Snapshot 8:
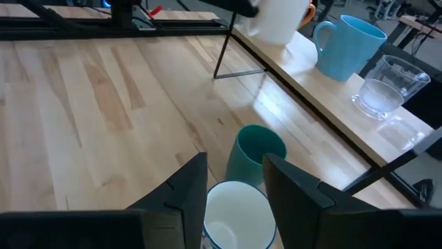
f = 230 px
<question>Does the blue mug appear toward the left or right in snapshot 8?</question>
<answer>right</answer>
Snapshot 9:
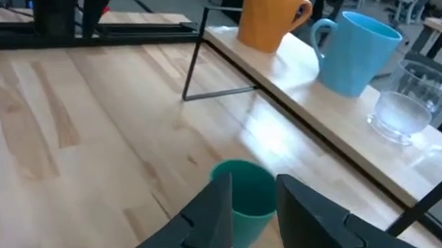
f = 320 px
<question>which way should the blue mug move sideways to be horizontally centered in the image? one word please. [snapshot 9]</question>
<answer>left</answer>
